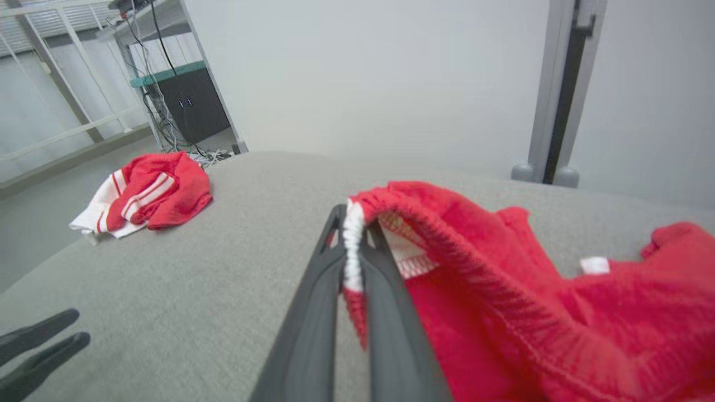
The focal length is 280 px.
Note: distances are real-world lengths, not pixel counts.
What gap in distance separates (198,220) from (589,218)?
0.434 metres

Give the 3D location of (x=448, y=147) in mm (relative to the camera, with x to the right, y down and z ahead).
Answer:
(210, -116, 629)

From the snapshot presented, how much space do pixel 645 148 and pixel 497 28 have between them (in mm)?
325

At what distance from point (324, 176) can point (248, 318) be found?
9.41 inches

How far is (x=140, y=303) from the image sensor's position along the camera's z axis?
0.799 ft

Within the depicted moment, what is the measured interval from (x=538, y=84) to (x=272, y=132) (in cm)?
78.3

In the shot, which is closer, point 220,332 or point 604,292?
point 604,292

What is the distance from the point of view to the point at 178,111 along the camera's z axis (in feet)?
5.039

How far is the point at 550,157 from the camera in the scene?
21.29 inches

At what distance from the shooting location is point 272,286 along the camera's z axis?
0.769 ft

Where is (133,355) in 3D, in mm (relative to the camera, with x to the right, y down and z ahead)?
(-170, 120, 200)

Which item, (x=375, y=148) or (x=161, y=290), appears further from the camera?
(x=375, y=148)

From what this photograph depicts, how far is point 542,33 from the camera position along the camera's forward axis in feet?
1.459

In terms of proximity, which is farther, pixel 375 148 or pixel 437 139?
pixel 375 148

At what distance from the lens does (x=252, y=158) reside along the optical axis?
0.527 metres

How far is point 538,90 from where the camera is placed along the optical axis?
0.487 m

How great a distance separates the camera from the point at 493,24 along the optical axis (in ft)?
1.553
